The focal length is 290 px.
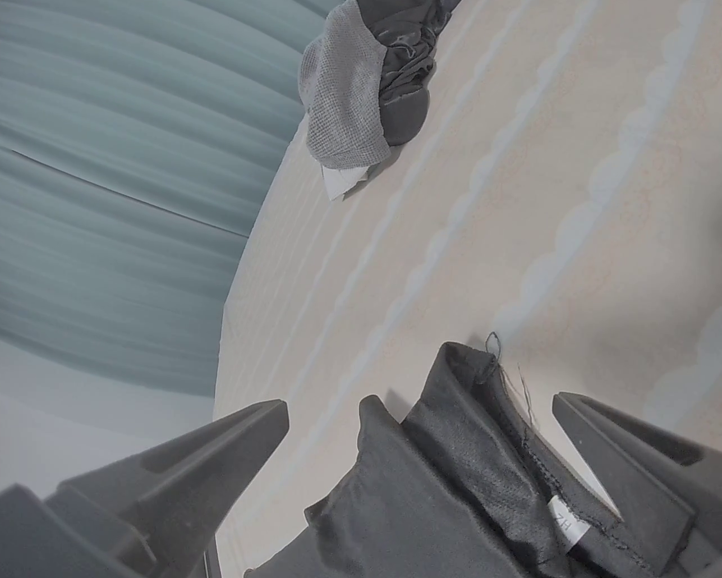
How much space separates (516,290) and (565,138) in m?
0.09

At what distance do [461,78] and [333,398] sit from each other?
1.037 feet

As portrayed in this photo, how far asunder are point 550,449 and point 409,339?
4.38 inches

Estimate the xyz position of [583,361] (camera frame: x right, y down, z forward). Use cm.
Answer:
(8.8, 3.2, 9.6)

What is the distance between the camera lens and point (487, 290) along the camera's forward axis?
0.15 meters

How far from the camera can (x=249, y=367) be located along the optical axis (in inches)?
24.68

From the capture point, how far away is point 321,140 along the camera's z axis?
0.26 metres

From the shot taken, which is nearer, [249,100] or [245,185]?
[249,100]

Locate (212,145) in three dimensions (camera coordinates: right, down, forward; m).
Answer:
(-0.781, -0.701, 1.316)

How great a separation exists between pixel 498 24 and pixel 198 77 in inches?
59.00

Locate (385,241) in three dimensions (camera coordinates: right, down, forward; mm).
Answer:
(21, -41, 249)

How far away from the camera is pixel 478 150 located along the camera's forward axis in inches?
6.80

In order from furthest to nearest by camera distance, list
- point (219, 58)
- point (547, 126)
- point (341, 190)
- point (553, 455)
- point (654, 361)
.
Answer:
point (219, 58) → point (341, 190) → point (547, 126) → point (553, 455) → point (654, 361)

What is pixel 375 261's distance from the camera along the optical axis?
0.26m

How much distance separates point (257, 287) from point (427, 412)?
67.8cm

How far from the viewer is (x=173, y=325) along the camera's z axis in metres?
2.00

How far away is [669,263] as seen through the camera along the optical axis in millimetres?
70

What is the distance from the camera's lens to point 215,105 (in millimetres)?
1201

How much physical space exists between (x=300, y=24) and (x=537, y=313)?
5.268 feet

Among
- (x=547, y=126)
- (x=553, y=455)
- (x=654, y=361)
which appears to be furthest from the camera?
(x=547, y=126)

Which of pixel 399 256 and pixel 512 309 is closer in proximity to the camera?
pixel 512 309

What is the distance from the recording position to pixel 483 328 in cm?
14.5

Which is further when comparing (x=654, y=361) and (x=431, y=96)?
(x=431, y=96)
